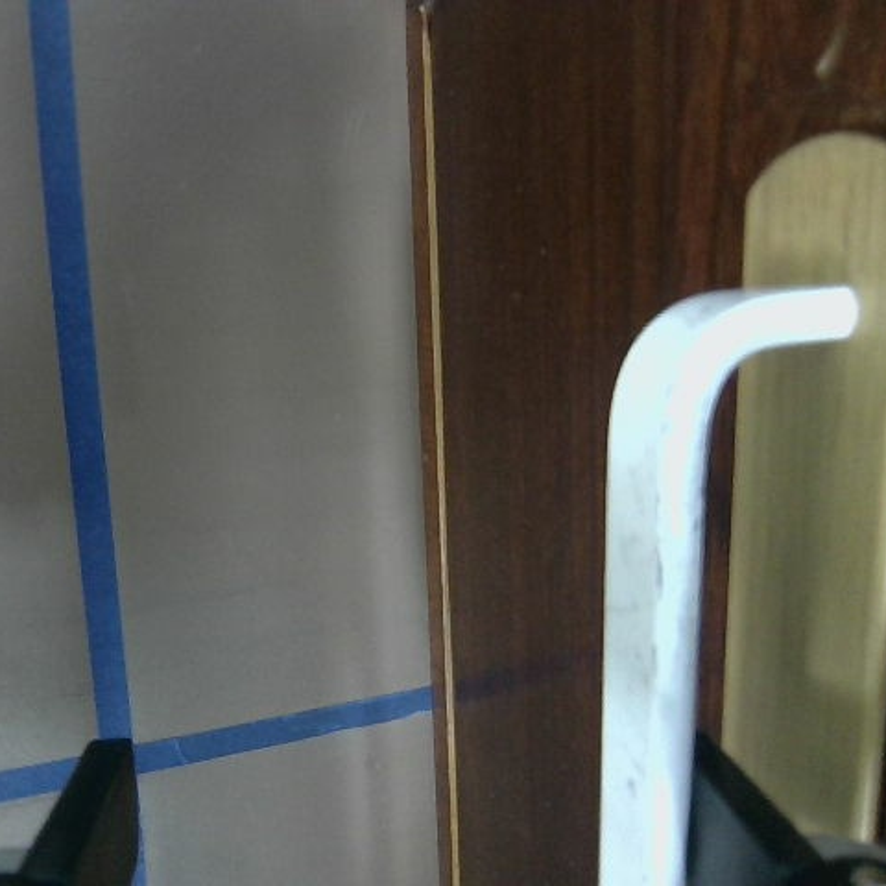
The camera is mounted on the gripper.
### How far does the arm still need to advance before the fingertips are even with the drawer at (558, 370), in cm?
4.7 centimetres

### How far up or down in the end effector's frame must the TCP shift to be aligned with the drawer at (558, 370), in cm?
7.0 centimetres up

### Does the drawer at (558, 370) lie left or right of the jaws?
right

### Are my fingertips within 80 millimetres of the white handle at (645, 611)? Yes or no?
yes

